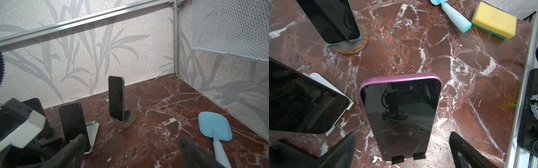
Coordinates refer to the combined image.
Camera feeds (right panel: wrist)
How far off are the gripper fingertips from the black phone stand at (398, 159)?
[A] 31.2 inches
[B] 15.0 inches
[C] 3.5 inches
[D] 7.2 inches

C

